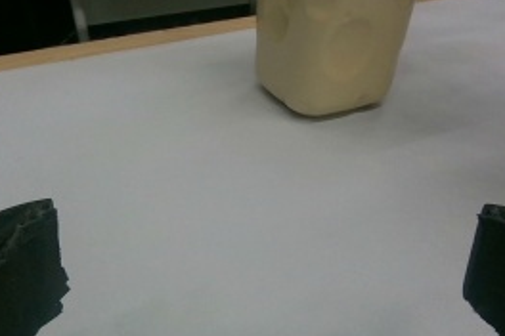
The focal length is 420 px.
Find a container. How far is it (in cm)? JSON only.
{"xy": [335, 39], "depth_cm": 24.8}
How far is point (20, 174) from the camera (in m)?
0.244
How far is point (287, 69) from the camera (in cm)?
27.7
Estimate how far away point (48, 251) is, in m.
0.083
